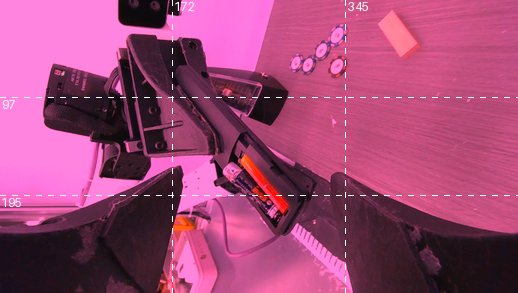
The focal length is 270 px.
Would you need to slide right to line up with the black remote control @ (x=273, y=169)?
yes

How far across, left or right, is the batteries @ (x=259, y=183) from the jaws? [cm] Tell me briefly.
The TCP must translate sideways to align with the batteries @ (x=259, y=183), by 0.3 cm right.

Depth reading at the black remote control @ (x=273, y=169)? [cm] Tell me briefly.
The camera is separated from the black remote control @ (x=273, y=169) by 14.4 cm.

